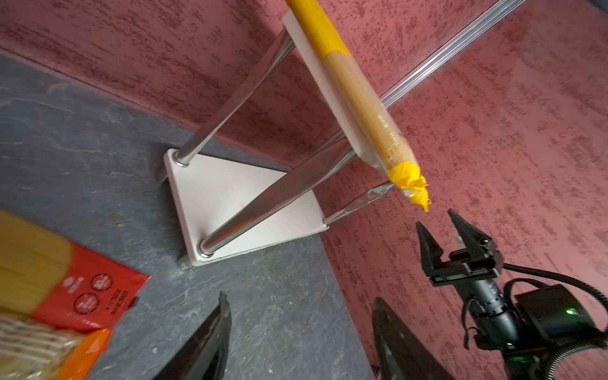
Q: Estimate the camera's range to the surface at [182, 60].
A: 429 mm.
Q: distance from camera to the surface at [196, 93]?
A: 500 mm.
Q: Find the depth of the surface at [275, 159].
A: 839 mm.
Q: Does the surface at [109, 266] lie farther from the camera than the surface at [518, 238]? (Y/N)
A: N.
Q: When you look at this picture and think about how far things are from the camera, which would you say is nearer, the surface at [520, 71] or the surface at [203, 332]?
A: The surface at [203, 332].
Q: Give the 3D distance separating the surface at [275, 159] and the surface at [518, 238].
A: 763 mm.
